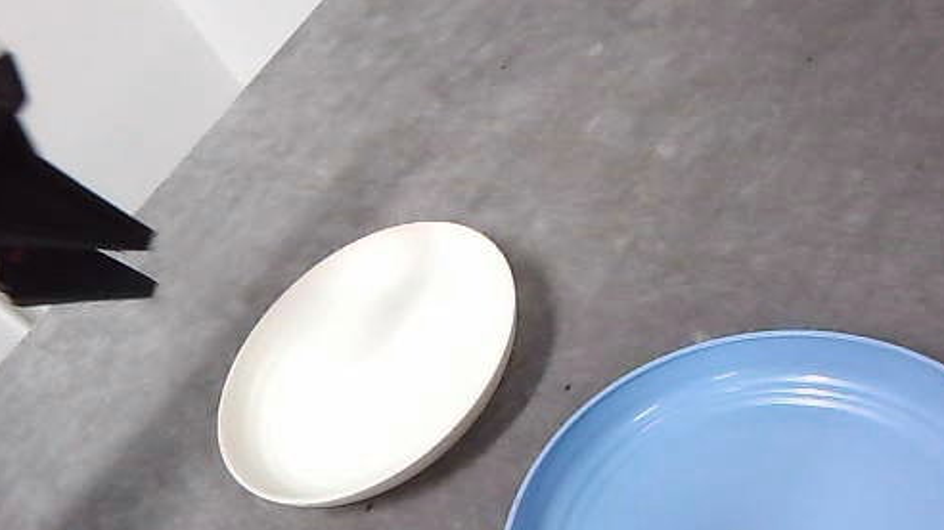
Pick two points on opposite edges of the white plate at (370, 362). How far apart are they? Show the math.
True size ≈ 19.5 cm
Opposite edges: (236, 481), (502, 253)
Size in pixels = √((502 - 236)² + (481 - 253)²) = 350 px
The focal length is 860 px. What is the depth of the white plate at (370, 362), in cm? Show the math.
Depth = focal length · true size / size in pixels = 860 · 19.5 / 350 = 47.9 cm
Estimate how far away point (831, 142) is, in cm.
43.9
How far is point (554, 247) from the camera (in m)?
0.500
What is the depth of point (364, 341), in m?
0.532
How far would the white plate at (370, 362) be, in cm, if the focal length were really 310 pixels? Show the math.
Depth = focal length · true size / size in pixels = 310 · 19.5 / 350 = 17.3 cm
